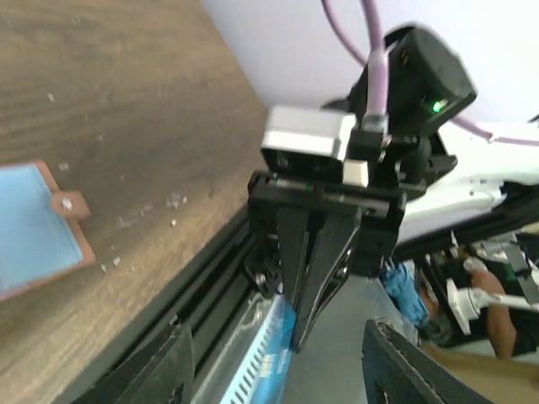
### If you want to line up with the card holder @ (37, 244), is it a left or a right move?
Left

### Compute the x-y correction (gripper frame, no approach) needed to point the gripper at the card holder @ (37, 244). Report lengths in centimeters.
19.5 centimeters to the left / 6.8 centimeters down

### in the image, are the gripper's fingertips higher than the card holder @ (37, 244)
No

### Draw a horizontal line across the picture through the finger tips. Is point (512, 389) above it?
No

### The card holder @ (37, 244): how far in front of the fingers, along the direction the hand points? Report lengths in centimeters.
About 17.5 centimeters

